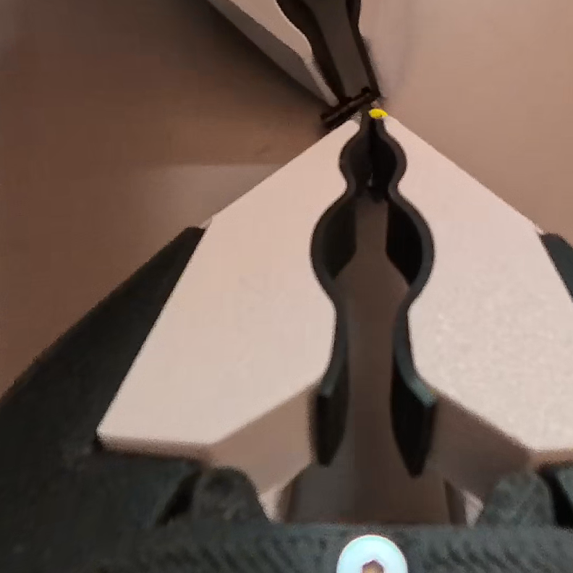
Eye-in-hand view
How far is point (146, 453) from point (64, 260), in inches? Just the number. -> 4.5
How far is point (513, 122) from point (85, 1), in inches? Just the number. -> 5.1
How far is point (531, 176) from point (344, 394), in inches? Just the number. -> 4.1
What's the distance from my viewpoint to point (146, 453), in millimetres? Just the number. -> 72
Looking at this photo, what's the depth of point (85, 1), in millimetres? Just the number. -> 169
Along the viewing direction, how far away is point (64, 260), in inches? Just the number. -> 6.8
